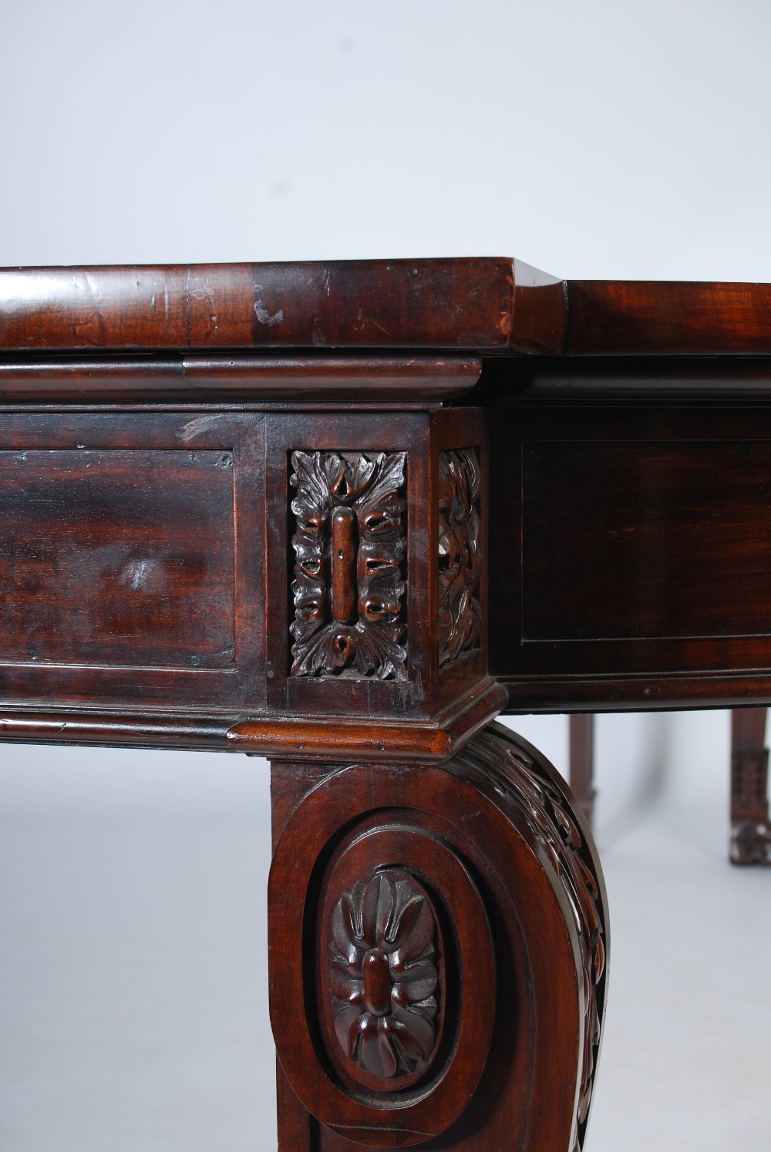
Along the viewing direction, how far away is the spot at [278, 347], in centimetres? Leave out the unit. 94.6
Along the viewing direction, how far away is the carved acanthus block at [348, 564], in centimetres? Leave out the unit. 99.2
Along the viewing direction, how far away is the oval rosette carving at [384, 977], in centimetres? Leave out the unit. 102.9
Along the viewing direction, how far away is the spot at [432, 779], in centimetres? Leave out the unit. 102.5
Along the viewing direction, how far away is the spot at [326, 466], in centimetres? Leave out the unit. 99.4
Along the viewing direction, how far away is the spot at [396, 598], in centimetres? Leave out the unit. 98.7
